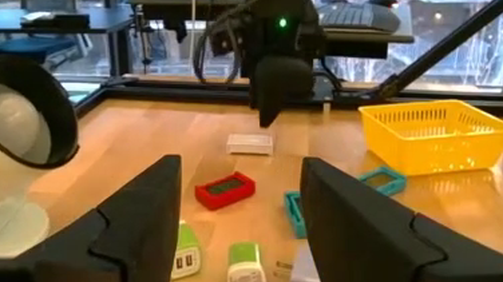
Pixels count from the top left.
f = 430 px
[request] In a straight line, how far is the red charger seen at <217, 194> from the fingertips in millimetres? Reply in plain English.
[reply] Straight-line range from the fingertips to the red charger seen at <217, 194>: 378mm.
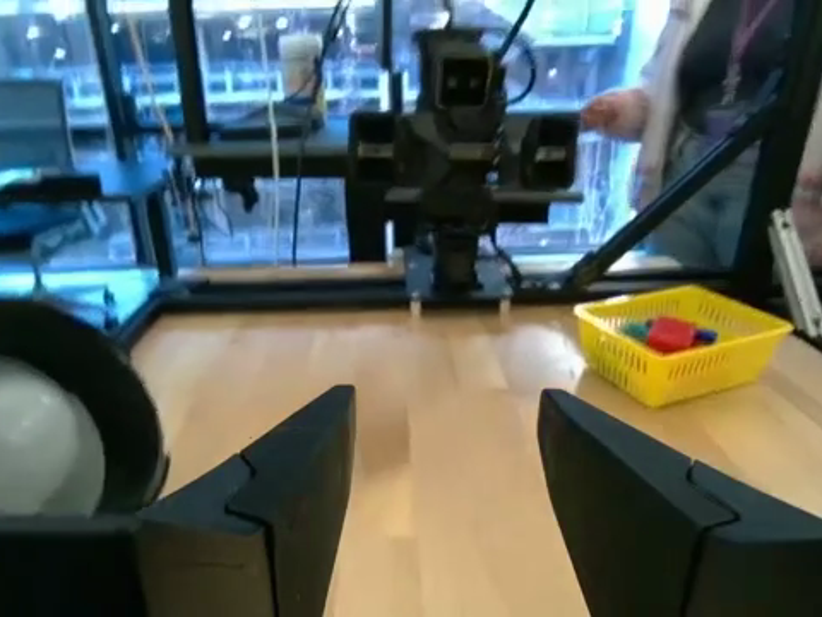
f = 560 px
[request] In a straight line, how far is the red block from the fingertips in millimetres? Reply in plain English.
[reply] Straight-line range from the fingertips to the red block: 445mm.
